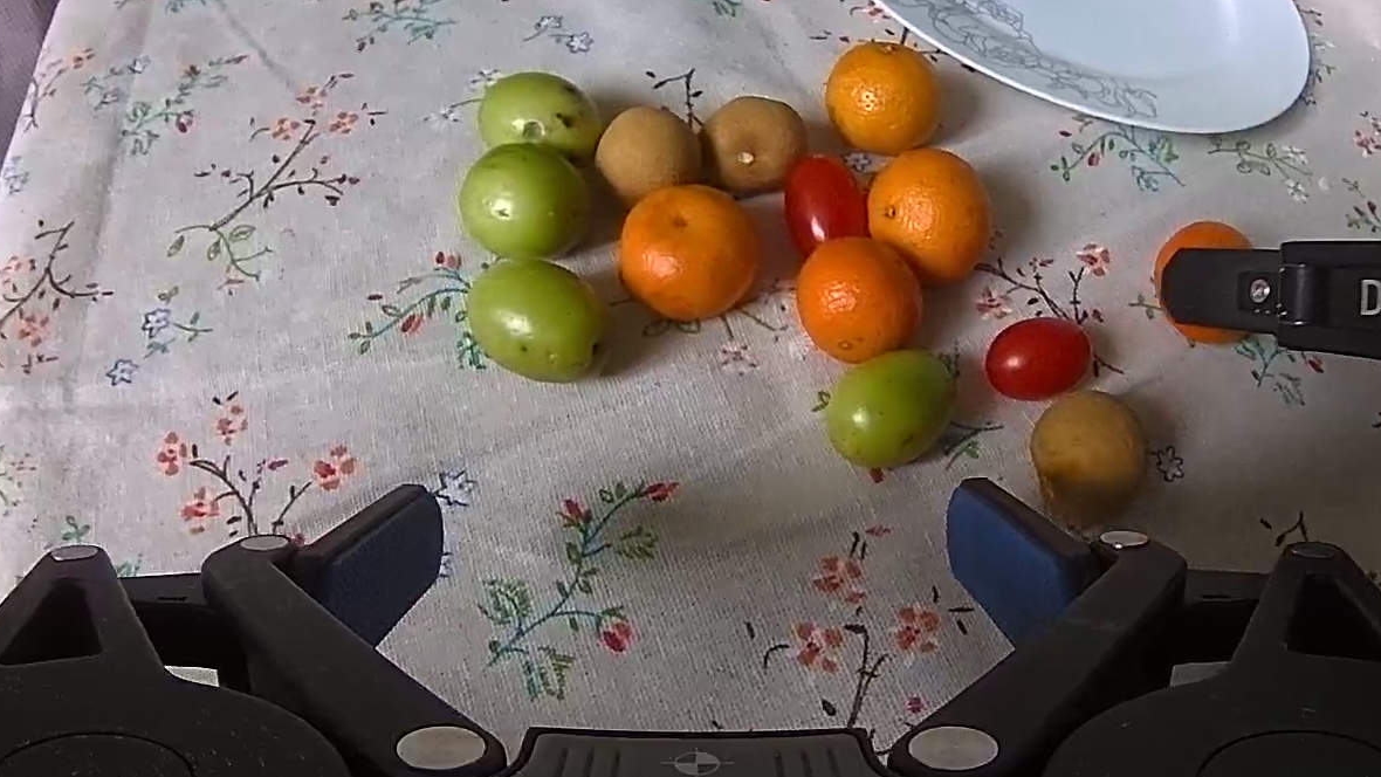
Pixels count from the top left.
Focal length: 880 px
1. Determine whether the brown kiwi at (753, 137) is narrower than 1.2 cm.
no
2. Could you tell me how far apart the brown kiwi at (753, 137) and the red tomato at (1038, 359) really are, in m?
0.091 m
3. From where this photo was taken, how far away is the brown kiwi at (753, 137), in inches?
8.8 in
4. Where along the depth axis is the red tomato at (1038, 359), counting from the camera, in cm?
19.2 cm
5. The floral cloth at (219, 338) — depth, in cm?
20.4 cm
